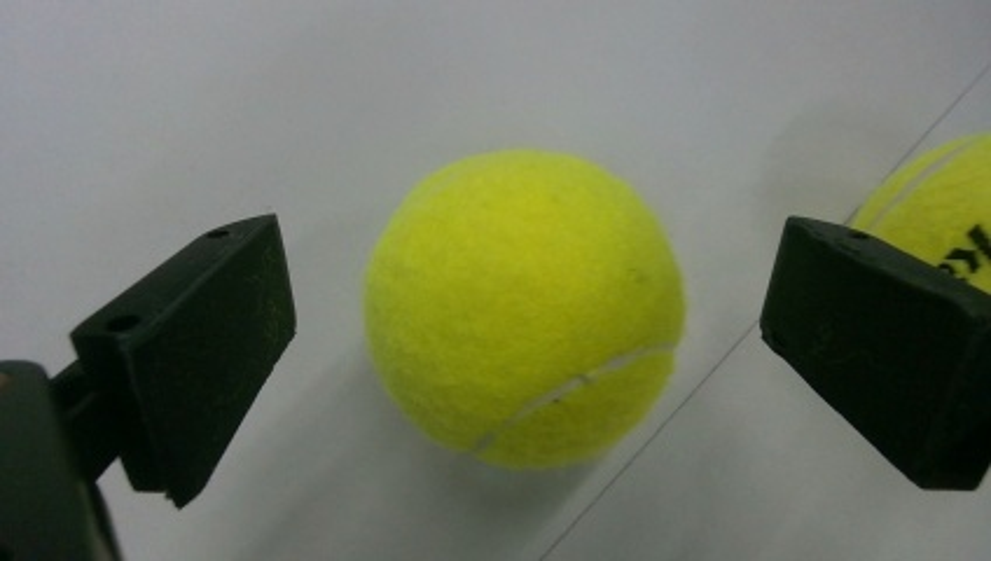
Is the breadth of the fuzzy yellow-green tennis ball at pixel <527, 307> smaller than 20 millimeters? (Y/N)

N

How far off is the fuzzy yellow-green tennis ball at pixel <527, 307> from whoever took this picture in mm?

79 millimeters

